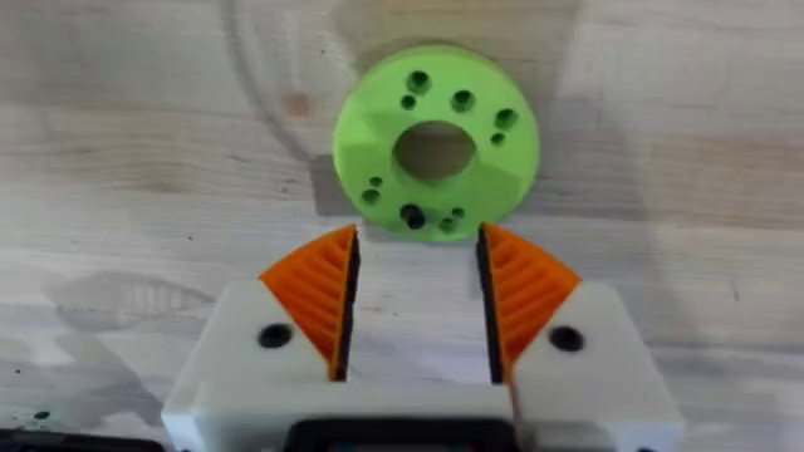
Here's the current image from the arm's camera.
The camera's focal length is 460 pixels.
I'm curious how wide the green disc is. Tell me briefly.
Around 88 mm across.
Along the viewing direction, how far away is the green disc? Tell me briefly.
Maybe 181 mm.
